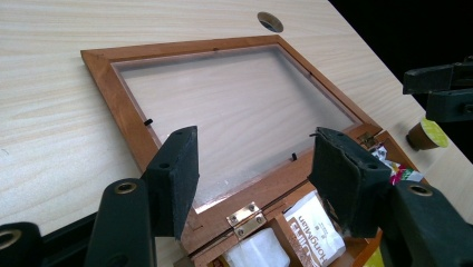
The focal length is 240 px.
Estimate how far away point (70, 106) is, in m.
0.199
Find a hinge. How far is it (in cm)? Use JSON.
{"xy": [247, 219], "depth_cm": 15.8}
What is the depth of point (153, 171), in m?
0.071
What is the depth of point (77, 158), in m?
0.181
